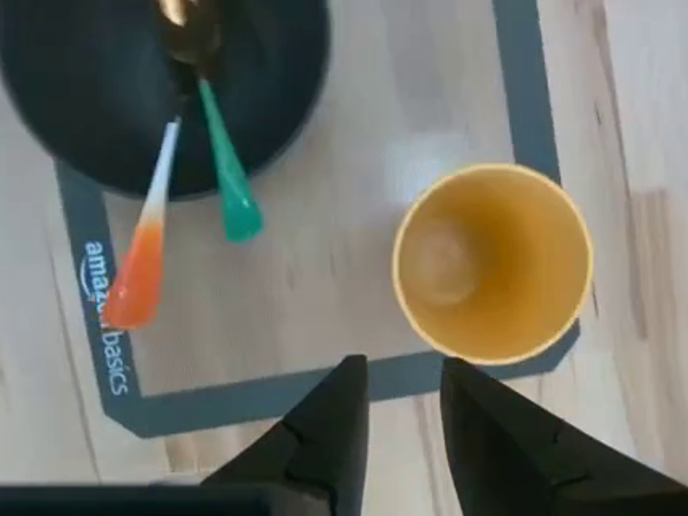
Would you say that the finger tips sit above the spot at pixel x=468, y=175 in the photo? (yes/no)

no

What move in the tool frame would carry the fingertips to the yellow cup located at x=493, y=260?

right by 0.066 metres, then down by 0.033 metres, then forward by 0.189 metres

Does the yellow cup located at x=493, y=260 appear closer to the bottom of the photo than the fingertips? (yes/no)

no

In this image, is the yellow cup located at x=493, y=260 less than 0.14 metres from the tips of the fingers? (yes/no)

no

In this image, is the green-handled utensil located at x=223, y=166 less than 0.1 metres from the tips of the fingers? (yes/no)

no

